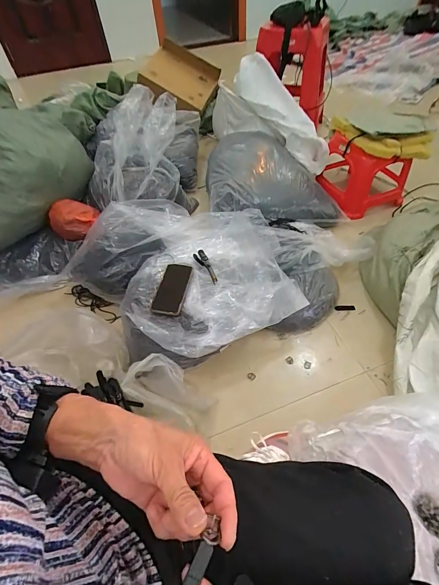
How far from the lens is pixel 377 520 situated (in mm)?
296

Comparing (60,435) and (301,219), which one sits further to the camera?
(301,219)

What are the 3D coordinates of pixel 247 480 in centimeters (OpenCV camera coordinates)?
(3.2, 21.2, 33.7)

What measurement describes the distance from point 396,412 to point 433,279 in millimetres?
440

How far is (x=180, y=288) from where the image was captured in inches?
31.29

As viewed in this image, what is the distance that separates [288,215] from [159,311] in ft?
2.24

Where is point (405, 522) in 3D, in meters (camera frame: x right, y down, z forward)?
(0.183, 0.226, 0.294)

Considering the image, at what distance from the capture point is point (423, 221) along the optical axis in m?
0.96

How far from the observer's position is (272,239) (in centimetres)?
100.6

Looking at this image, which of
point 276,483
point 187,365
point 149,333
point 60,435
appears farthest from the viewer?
point 187,365

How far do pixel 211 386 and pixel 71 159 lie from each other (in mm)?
984

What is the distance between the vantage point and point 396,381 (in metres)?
0.76

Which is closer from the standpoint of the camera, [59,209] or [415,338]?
[415,338]

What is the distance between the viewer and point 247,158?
1.23m

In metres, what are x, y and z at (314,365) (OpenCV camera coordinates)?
(0.269, 0.207, 0.844)

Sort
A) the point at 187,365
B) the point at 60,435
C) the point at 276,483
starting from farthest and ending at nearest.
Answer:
the point at 187,365, the point at 276,483, the point at 60,435

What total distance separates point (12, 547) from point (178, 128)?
1567 mm

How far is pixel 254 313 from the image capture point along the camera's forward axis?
0.75m

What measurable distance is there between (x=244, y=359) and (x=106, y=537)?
2.043 ft

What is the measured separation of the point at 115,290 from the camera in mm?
920

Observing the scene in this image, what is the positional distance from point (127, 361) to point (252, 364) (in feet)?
1.14

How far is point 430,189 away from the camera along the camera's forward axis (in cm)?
141.3

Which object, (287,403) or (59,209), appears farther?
(59,209)
